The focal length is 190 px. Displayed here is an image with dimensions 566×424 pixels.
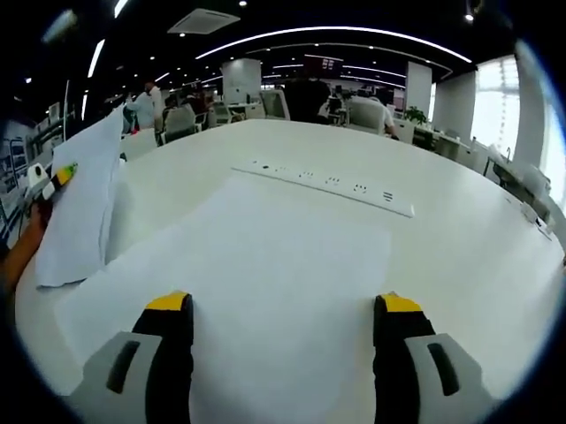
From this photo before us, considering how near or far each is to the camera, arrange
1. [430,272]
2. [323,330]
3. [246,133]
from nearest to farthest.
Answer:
1. [323,330]
2. [430,272]
3. [246,133]

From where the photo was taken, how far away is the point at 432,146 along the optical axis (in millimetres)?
2577

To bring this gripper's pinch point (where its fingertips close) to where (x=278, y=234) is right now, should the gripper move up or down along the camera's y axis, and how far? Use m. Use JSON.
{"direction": "up", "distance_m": 0.037}

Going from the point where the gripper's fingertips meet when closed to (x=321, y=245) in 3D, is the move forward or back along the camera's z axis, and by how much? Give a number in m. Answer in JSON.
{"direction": "forward", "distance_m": 0.035}

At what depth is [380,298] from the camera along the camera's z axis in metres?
0.096

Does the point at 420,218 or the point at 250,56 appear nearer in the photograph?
the point at 420,218

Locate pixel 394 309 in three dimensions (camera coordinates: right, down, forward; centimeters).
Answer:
(5.9, 5.1, 7.6)

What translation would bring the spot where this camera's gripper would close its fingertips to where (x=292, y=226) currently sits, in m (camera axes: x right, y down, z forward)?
(-0.002, -0.044, 0.057)

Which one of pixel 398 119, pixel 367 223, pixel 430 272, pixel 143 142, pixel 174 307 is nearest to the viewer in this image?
pixel 174 307

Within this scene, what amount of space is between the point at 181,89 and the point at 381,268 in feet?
18.090

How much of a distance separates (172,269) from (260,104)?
358.8cm

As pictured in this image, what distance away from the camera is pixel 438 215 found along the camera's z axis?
199 mm

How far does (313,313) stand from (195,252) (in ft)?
0.369

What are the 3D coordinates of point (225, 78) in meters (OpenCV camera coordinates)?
(-1.856, -4.429, 4.624)

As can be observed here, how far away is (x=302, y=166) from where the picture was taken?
0.314m

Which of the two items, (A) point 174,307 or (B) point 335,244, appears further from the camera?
(B) point 335,244

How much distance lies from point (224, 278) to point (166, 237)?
0.088 metres

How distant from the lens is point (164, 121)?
7.107ft

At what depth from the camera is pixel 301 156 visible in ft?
1.172

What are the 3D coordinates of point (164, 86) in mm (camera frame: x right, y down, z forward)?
(-4075, -4404, 4220)

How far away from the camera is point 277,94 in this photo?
1414 millimetres

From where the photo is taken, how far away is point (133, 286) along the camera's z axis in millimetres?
114

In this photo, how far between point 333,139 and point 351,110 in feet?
5.681

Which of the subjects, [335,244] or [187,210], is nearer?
[335,244]

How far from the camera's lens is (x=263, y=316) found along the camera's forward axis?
0.355 ft

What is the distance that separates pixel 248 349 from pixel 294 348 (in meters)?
0.028

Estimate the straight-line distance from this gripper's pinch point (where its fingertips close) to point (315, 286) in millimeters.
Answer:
12
